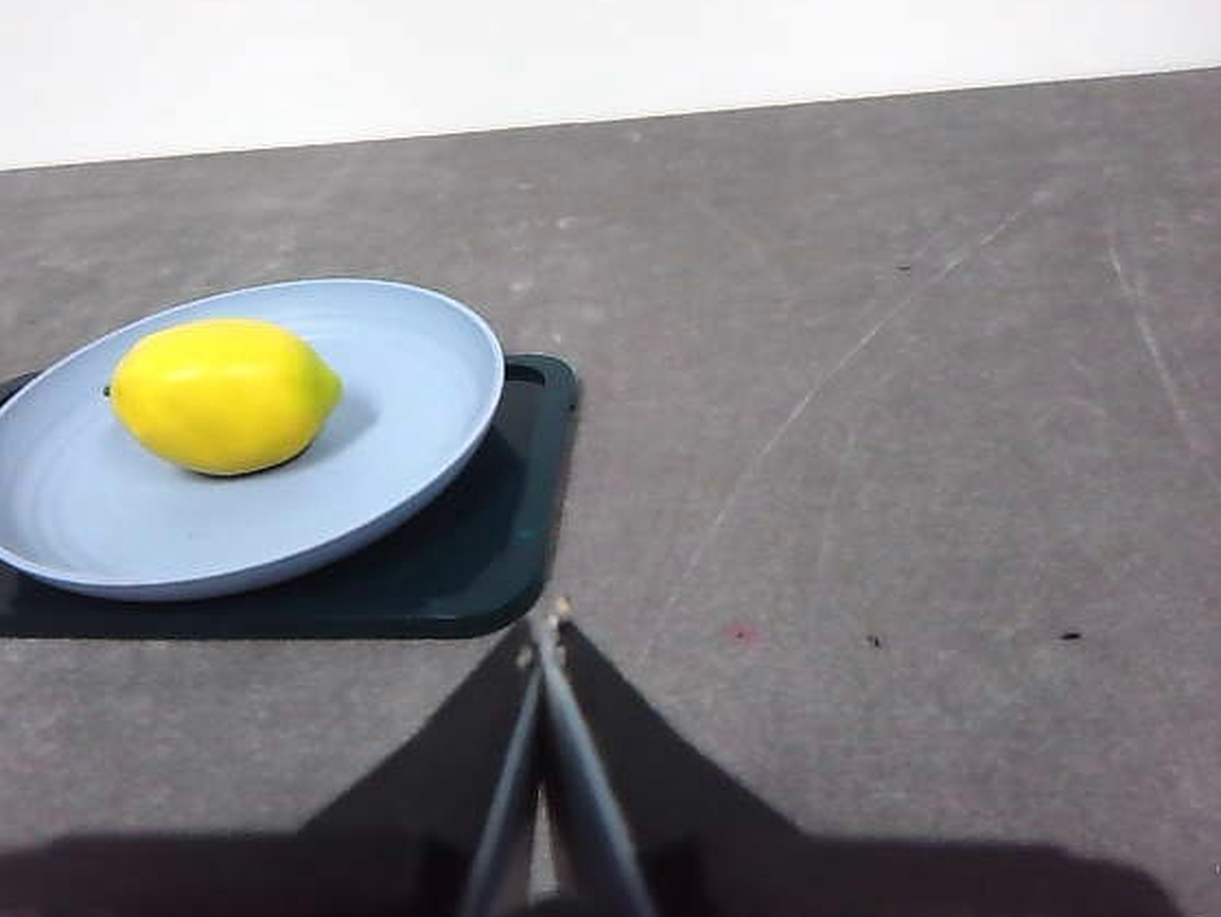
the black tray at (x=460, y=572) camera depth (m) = 0.313
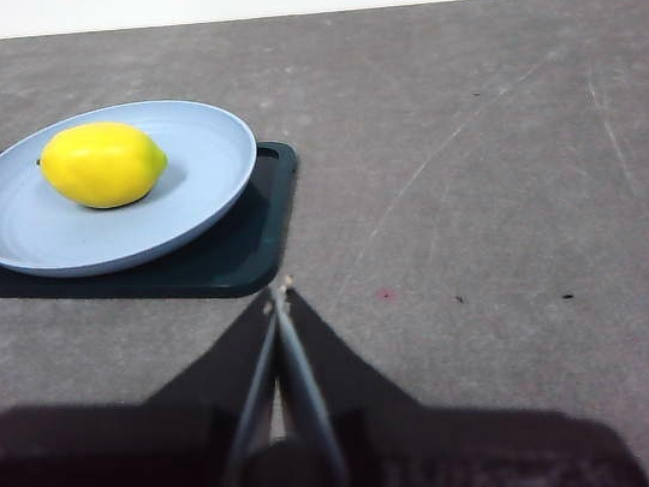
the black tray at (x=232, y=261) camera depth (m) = 0.314
